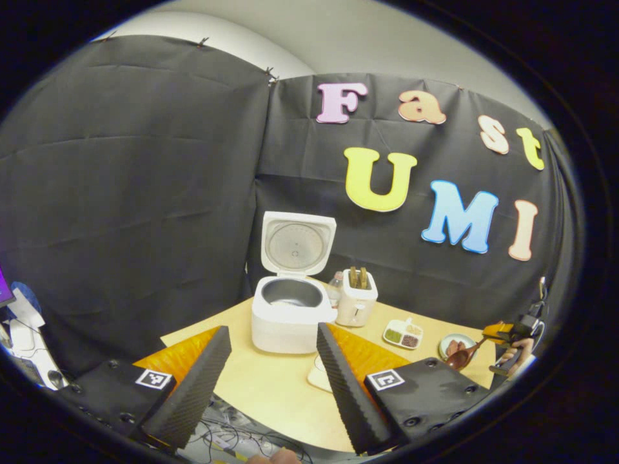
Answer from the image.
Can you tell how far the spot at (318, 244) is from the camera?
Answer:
about 75.9 centimetres
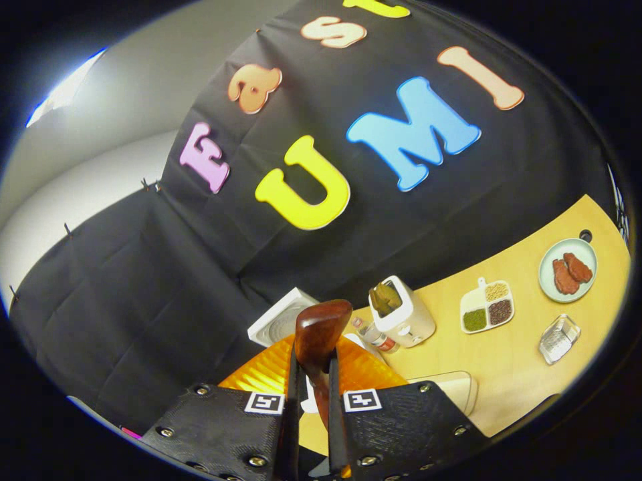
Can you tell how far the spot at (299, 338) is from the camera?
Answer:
about 9.4 centimetres
